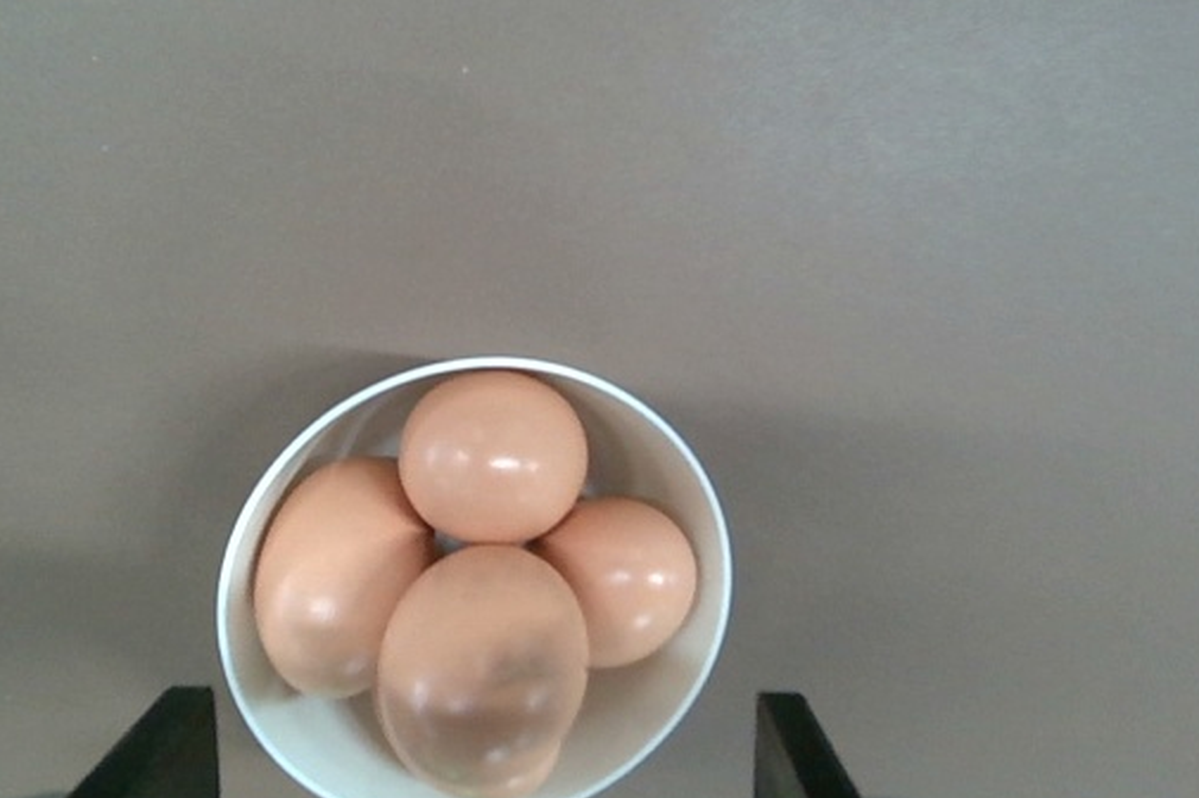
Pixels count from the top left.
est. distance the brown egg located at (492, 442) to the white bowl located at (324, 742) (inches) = 3.3
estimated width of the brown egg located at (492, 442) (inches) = 1.7
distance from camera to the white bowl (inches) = 8.6
